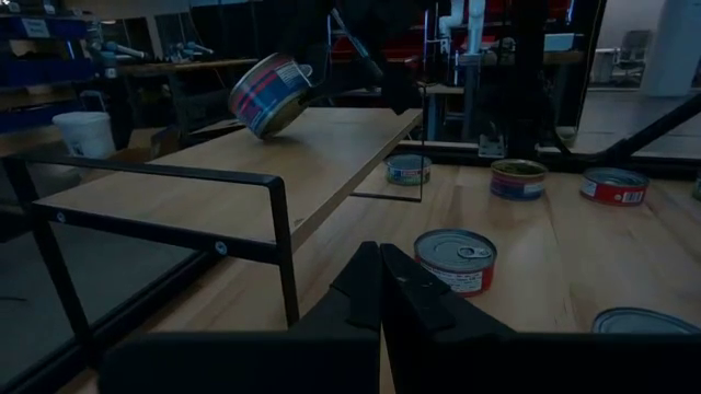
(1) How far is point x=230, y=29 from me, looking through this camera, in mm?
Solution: Depth: 3917 mm.
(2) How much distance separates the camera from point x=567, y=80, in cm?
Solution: Estimated at 290.8 cm.
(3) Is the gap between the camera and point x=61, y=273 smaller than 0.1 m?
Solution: No
